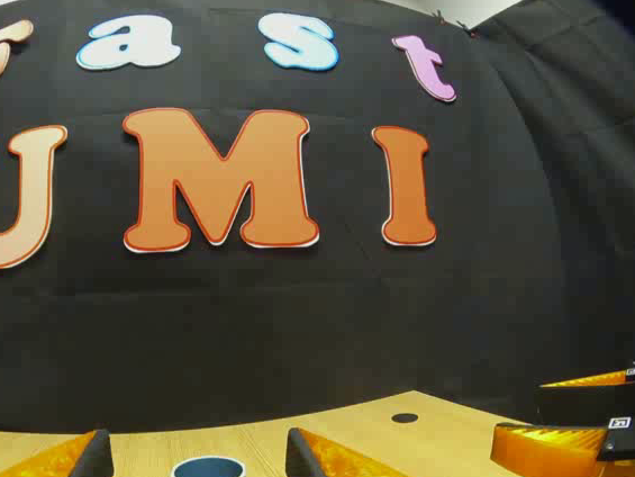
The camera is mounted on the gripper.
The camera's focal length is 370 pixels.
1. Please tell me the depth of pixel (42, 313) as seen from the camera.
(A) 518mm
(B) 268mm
(A)
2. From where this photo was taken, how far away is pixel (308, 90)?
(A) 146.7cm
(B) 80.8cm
(B)
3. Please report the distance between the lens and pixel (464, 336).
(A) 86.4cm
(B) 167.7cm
(A)
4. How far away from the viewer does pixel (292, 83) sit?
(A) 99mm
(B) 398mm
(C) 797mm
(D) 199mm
(C)
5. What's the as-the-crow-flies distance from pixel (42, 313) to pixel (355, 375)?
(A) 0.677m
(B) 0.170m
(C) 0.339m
(A)
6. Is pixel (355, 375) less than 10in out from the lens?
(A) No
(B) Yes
(A)
